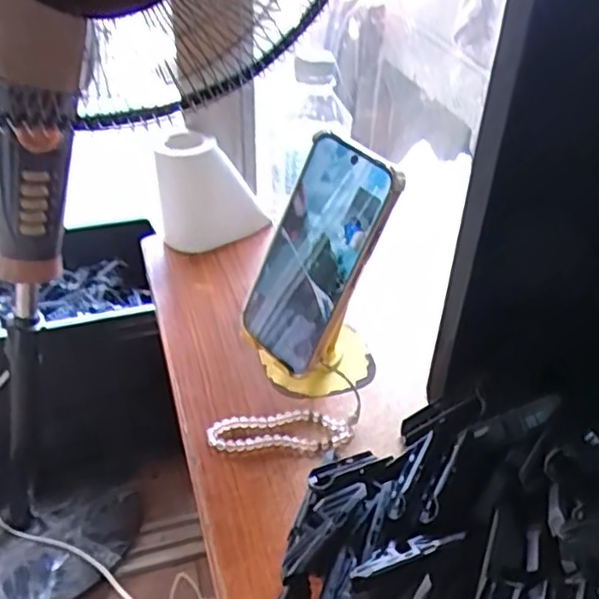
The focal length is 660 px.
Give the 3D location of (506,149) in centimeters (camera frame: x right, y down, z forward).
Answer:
(12.0, -8.6, 37.7)

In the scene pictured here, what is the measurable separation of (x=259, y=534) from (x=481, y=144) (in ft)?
0.897

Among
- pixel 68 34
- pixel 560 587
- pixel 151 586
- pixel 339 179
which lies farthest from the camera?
pixel 151 586

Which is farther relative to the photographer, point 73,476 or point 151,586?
point 73,476

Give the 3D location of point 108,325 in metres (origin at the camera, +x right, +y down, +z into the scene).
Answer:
(-0.284, 0.040, 0.996)

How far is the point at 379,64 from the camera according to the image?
206.7 centimetres

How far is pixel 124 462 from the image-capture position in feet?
3.793

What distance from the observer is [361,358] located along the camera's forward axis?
1.824 ft

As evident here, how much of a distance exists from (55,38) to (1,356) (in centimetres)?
52.5

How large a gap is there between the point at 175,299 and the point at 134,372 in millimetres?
487

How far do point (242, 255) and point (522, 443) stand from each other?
14.35 inches

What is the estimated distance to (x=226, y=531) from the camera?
1.359ft

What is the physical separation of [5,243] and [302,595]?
567 mm

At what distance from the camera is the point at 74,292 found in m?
1.274

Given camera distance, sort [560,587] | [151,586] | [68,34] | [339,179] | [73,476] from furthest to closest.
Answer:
[73,476], [151,586], [68,34], [339,179], [560,587]

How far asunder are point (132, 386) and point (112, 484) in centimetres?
19.7

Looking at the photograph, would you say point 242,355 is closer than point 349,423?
No

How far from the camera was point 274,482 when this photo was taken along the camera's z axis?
445mm

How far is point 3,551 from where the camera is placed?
982 millimetres

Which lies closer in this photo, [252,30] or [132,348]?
[252,30]

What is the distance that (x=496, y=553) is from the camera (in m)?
0.355

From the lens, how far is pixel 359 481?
1.339ft

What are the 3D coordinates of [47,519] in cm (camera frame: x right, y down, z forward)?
(-39.8, 34.9, 104.7)
